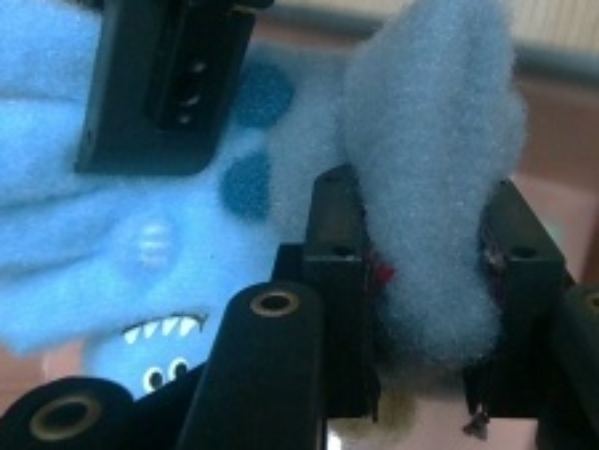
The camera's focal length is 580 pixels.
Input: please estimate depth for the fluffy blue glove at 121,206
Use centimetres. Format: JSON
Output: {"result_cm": 11.6}
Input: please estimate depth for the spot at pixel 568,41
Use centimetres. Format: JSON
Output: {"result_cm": 22.6}
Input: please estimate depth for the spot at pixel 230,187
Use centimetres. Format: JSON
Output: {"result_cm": 10.3}
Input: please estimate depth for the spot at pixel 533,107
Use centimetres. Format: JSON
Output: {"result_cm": 16.7}
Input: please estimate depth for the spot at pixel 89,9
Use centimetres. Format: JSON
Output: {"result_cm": 10.9}
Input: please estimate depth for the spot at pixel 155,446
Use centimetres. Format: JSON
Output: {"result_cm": 6.5}
